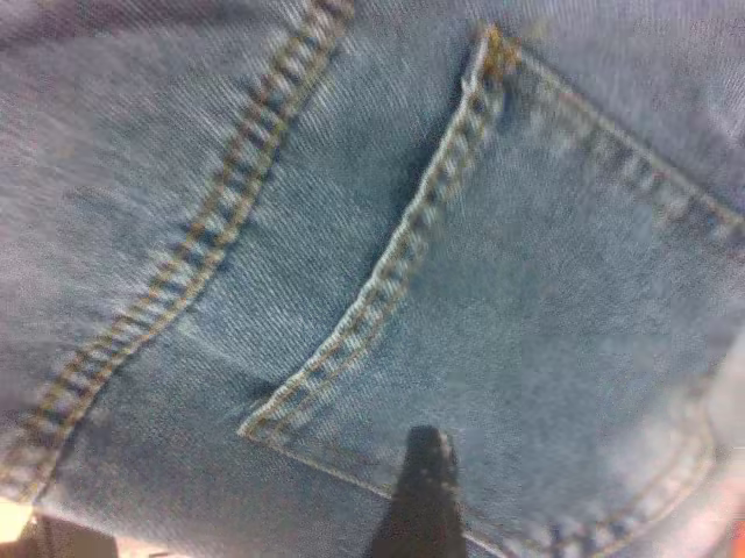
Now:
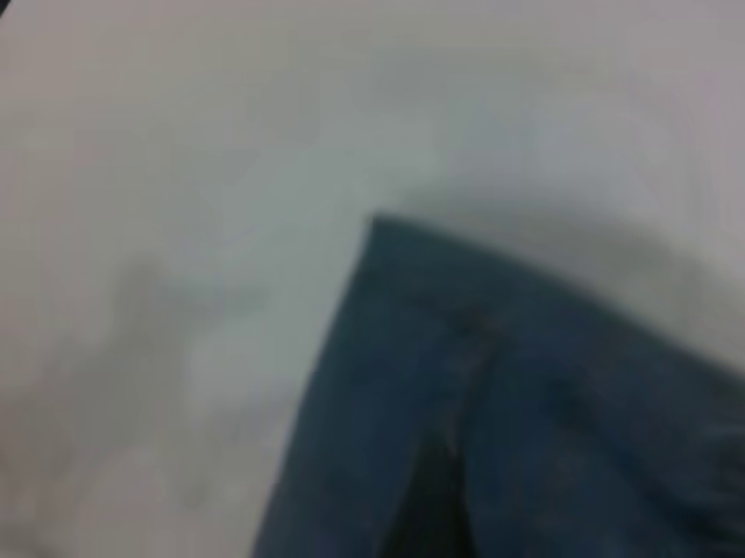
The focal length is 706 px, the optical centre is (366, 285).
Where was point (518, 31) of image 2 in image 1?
out of view
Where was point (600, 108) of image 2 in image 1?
out of view
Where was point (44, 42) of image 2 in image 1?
out of view
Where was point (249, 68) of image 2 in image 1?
out of view
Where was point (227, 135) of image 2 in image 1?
out of view
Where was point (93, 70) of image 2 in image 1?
out of view
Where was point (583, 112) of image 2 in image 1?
out of view
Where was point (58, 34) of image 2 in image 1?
out of view
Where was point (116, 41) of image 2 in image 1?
out of view
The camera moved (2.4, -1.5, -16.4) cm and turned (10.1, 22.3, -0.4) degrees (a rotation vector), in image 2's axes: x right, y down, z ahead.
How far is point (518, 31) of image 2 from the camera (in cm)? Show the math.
Same point in image 1: out of view, so can't triangulate
Depth by eye: about 38.6 cm
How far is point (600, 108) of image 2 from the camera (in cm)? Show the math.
Same point in image 1: out of view, so can't triangulate
Depth by eye: about 35.7 cm
